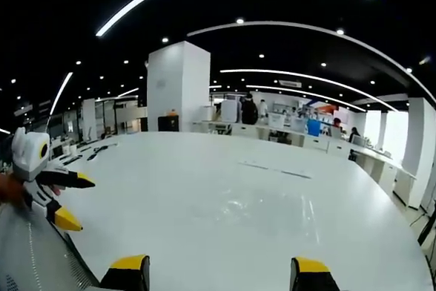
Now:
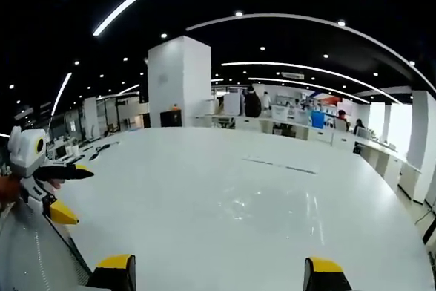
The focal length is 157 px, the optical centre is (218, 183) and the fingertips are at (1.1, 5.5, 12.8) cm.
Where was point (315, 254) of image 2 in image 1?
[303, 254]
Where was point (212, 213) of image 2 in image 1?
[209, 215]
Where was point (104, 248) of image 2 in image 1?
[105, 248]
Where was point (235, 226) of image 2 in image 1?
[232, 227]
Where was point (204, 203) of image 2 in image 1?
[201, 206]
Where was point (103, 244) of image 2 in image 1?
[103, 244]
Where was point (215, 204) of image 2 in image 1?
[211, 207]
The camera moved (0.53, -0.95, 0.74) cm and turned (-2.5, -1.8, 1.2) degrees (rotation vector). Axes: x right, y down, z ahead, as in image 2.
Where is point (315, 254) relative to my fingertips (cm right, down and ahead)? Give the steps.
In image 1: (303, 254)
Lens distortion: too large to triangulate
Depth ≈ 20.8 cm
Right of the camera ≈ 16.3 cm
Down from the camera ≈ 11.9 cm
Offset = (right, down, depth) - fingertips = (16.3, 11.9, 20.8) - (1.1, 5.5, 12.8) = (15.2, 6.4, 8.0) cm
Between the fingers? no
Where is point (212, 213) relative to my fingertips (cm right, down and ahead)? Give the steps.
In image 1: (209, 215)
Lens distortion: small
Without the rotation = (209, 215) rotated by (2.5, 1.8, -1.2) degrees = (215, 208)
Shift in y = 208 - 213 = -5 px, too small to triangulate
Depth ≈ 31.5 cm
Right of the camera = (x - centre x) * depth / focal length = (212 - 218) * 31.5 / 157 = -1.2 cm
Down from the camera = (y - centre y) * depth / focal length = (213 - 183) * 31.5 / 157 = 6.0 cm
Offset = (right, down, depth) - fingertips = (-1.2, 6.0, 31.5) - (1.1, 5.5, 12.8) = (-2.3, 0.5, 18.7) cm
Between the fingers? no
